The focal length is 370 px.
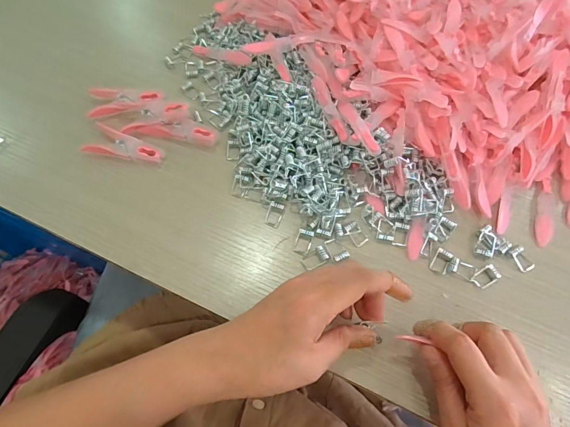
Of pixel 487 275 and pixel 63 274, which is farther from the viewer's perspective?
pixel 63 274

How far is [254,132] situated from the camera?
0.38m

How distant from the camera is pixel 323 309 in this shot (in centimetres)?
23.2

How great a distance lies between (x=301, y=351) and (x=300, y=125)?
220mm

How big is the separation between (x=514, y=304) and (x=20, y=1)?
2.413 feet

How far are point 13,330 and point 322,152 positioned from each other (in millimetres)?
379

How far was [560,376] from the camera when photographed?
0.28 metres

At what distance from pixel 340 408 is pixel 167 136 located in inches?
13.17

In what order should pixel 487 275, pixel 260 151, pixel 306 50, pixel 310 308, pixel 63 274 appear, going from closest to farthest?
pixel 310 308, pixel 487 275, pixel 260 151, pixel 306 50, pixel 63 274

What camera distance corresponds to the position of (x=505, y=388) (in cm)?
22.2

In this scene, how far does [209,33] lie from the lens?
0.46 m

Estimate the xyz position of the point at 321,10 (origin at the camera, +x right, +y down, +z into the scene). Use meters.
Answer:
(0.042, -0.234, 0.426)

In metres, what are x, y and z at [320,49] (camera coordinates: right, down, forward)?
(0.038, -0.177, 0.397)

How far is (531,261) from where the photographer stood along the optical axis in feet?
1.06

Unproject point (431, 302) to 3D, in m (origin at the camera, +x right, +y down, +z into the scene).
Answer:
(0.123, 0.074, 0.309)

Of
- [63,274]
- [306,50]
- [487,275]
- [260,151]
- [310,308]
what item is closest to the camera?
[310,308]

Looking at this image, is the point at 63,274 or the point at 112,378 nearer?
the point at 112,378

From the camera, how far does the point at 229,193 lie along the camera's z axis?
0.36m

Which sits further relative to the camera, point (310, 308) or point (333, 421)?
point (333, 421)

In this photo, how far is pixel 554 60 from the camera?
1.204 feet

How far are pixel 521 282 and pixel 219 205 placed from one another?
276 millimetres

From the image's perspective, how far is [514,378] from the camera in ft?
0.75

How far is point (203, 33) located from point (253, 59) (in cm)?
9.1
